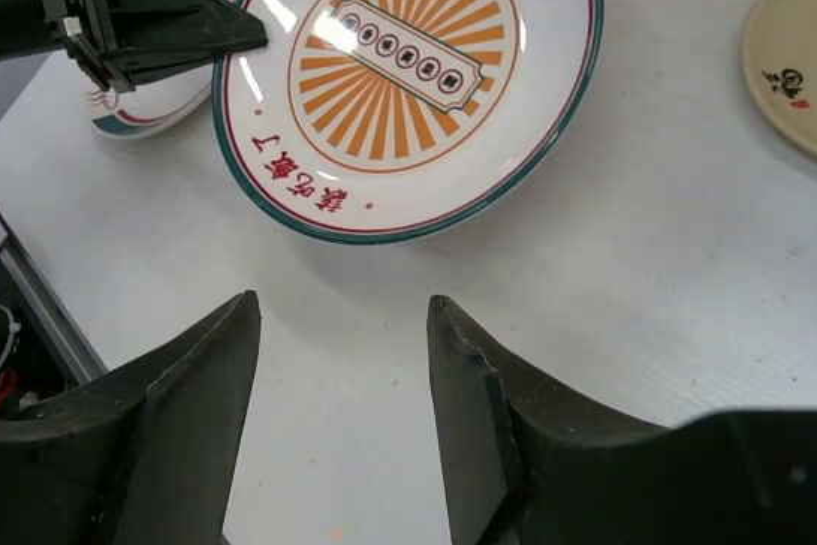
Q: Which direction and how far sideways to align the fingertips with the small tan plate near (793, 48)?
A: right 21.9 cm
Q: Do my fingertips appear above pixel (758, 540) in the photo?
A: yes
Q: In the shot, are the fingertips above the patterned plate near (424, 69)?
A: no
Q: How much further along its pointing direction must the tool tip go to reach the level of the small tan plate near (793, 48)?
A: 17.9 cm
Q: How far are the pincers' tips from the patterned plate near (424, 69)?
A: 18.5 cm
